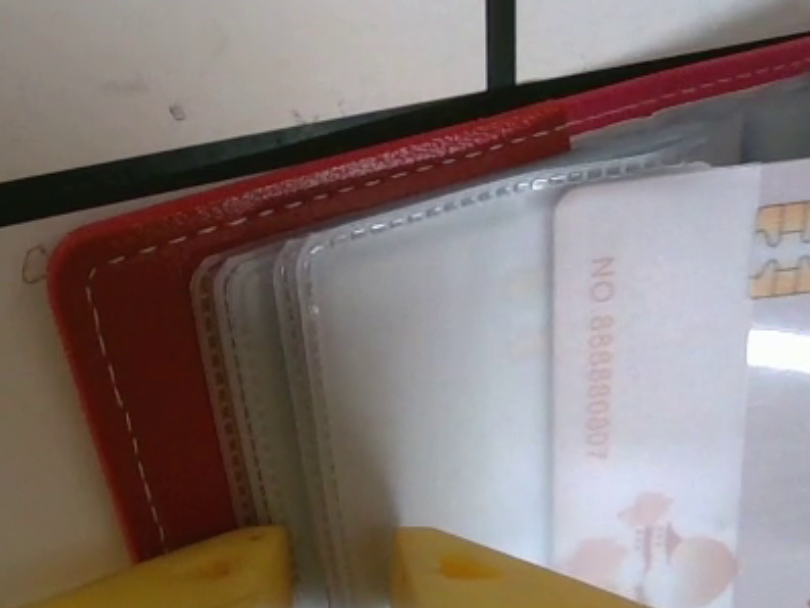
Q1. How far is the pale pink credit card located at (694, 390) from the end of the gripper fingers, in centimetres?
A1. approximately 4.7 cm

